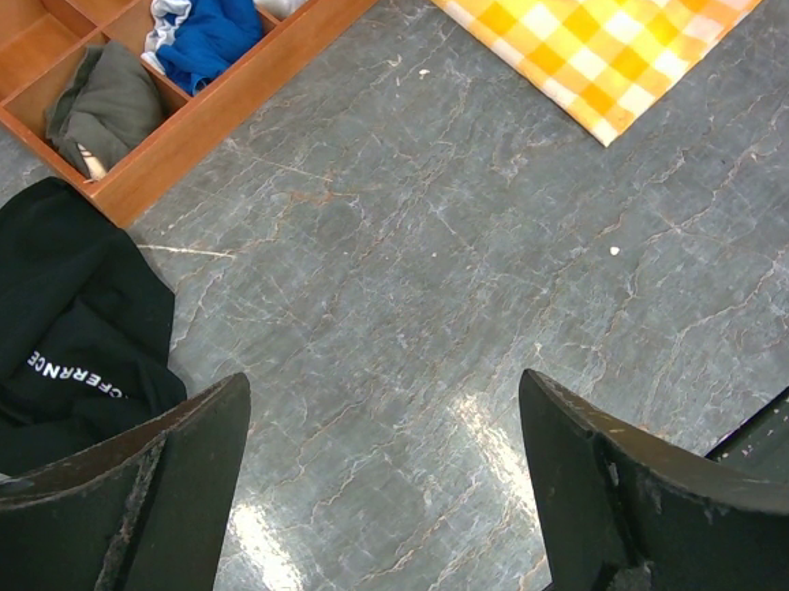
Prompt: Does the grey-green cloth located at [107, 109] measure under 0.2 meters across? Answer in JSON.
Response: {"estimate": true}

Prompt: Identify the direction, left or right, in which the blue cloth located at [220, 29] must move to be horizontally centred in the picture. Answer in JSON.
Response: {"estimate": "right"}

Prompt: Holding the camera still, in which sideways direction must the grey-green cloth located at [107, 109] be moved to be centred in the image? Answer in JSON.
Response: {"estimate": "right"}

